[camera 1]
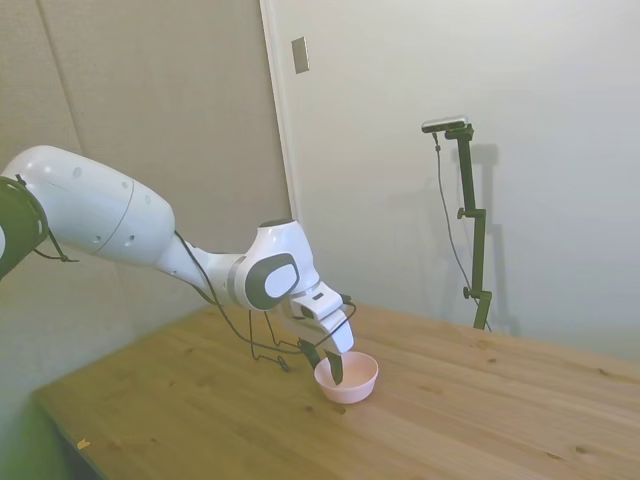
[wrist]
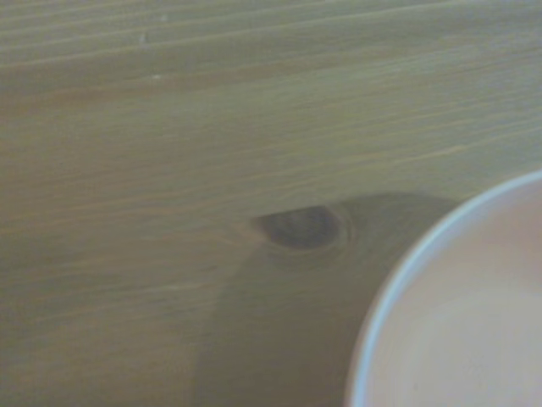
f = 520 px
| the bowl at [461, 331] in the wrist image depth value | 16.2 centimeters. |
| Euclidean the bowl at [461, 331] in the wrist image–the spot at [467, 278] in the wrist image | 1.6 centimeters. |
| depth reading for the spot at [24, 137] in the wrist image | 16.9 centimeters. |
